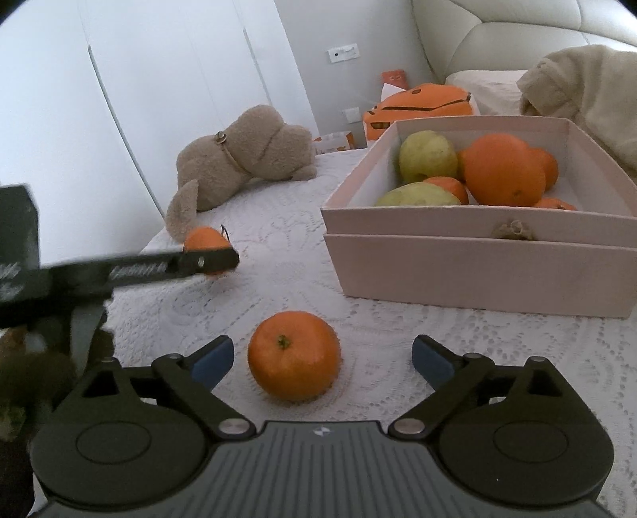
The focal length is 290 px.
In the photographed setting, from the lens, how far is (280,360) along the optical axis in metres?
0.126

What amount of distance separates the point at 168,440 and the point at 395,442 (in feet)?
0.151

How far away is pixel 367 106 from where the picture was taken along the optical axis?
149.9 cm

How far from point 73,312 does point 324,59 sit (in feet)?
5.727

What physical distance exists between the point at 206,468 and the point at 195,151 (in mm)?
415

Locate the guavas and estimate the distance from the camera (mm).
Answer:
(427, 157), 239 mm

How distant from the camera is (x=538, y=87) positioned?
0.729 feet

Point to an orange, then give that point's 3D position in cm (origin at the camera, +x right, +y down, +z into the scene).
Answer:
(294, 355), at (-1.1, 3.8, 12.6)

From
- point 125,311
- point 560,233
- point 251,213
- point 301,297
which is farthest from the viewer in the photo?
point 251,213

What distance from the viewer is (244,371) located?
6.84 inches

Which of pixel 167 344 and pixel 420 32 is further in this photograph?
pixel 420 32

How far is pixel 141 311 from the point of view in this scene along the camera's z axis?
10.39 inches

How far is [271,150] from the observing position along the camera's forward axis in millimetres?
374

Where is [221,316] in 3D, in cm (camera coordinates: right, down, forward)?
(-7.8, 3.7, 22.2)

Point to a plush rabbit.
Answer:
(247,159)

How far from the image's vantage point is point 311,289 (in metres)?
0.216

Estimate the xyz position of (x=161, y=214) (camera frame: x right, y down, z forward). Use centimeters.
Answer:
(-41.8, -14.1, 68.9)

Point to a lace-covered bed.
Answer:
(279, 238)

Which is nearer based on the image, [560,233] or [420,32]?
[560,233]

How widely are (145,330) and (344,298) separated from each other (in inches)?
7.34

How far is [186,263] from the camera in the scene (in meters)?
0.178
